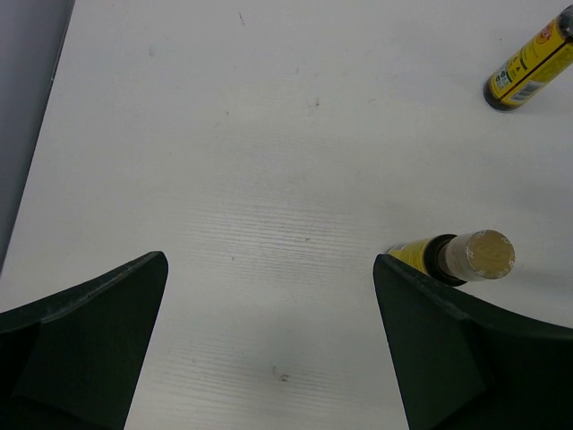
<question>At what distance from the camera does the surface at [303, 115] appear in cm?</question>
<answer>37 centimeters</answer>
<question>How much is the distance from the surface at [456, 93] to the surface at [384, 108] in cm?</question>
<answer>8 centimeters</answer>
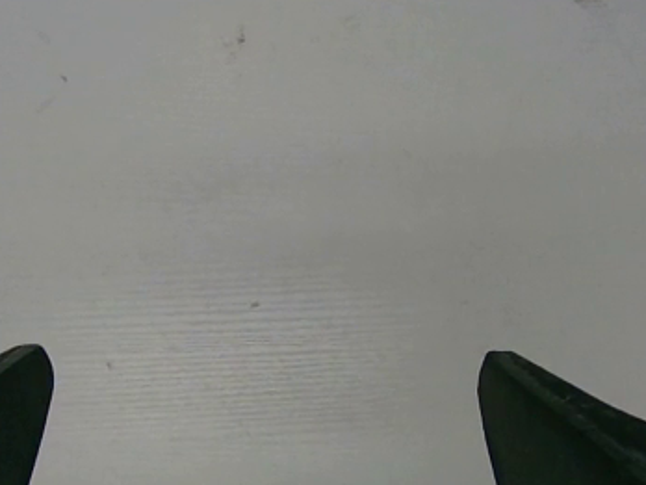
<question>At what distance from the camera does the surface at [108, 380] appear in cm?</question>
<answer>33 centimeters</answer>
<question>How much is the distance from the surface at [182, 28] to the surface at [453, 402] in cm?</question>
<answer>24 centimeters</answer>
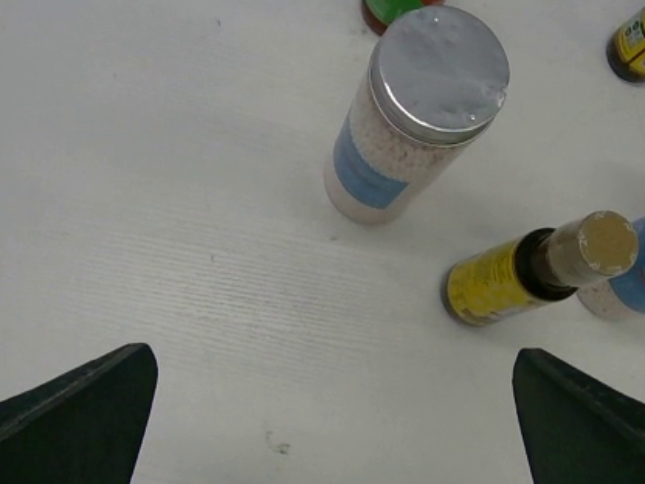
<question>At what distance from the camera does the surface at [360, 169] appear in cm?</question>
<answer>31 centimeters</answer>
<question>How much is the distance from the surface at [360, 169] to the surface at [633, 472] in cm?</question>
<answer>24 centimeters</answer>
